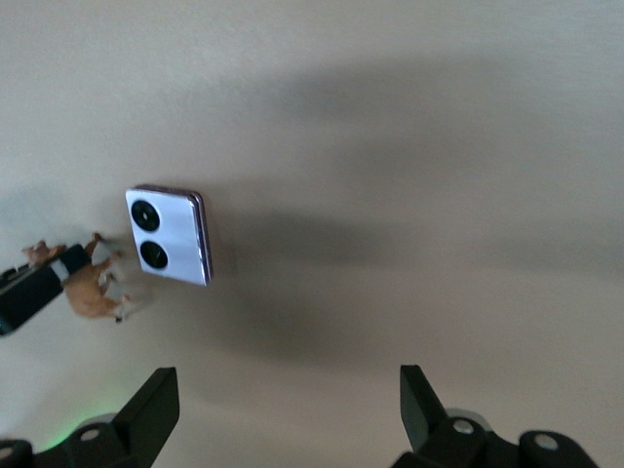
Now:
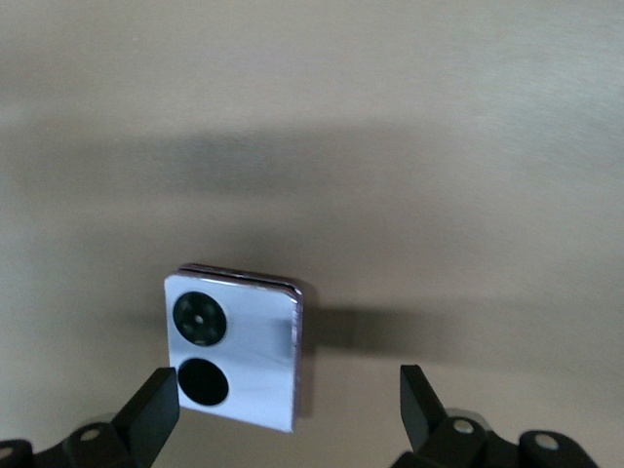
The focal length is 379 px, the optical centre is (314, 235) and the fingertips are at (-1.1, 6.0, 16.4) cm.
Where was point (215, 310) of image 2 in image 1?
[153, 211]
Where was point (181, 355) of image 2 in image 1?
[140, 238]
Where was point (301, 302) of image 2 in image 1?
[200, 206]
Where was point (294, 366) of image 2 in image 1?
[199, 244]
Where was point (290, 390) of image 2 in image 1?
[199, 259]
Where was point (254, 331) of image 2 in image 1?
[174, 223]
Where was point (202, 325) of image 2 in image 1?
[147, 219]
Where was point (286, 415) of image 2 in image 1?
[201, 275]
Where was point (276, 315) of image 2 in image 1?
[183, 213]
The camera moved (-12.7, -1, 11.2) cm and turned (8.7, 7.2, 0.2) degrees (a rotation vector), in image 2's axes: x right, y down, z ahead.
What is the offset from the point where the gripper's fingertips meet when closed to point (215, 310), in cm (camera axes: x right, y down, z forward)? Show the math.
In image 1: (153, 211)
Lens distortion: small
Without the rotation = (153, 211) rotated by (-8.7, -7.2, -0.2) degrees = (93, 270)
Shift in x = 93 - 215 = -122 px
Pixels from centre = 93 - 314 = -221 px
Depth = (focal length × move right - pixels from centre × move ahead) / shift = (379 × (-12.7) - (-221) × 11.2) / (-122) = (-4813.3 - (-2475.2)) / (-122) = -2338.1 / (-122) = 19.2 cm
Right of the camera = (x - centre x) × depth / focal length = (215 - 314) × 19.2 / 379 = -5.0 cm
Down from the camera = (y - centre y) × depth / focal length = (310 - 235) × 19.2 / 379 = 3.8 cm
Offset = (right, down, depth) - fingertips = (-5.0, 3.8, 19.2) - (-1.1, 6.0, 16.4) = (-3.9, -2.2, 2.8) cm
Would the fingertips close on that exact spot? no
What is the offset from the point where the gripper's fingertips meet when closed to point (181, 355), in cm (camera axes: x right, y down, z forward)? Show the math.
In image 1: (140, 238)
Lens distortion: small
Without the rotation = (140, 238) rotated by (-8.7, -7.2, -0.2) degrees = (76, 299)
Shift in x = 76 - 181 = -105 px
Pixels from centre = 76 - 314 = -238 px
Depth = (focal length × move right - pixels from centre × move ahead) / shift = (379 × (-12.7) - (-238) × 11.2) / (-105) = (-4813.3 - (-2665.6)) / (-105) = -2147.7 / (-105) = 20.5 cm
Right of the camera = (x - centre x) × depth / focal length = (181 - 314) × 20.5 / 379 = -7.2 cm
Down from the camera = (y - centre y) × depth / focal length = (355 - 235) × 20.5 / 379 = 6.5 cm
Offset = (right, down, depth) - fingertips = (-7.2, 6.5, 20.5) - (-1.1, 6.0, 16.4) = (-6.1, 0.5, 4.1) cm
Would the fingertips close on that exact spot? no
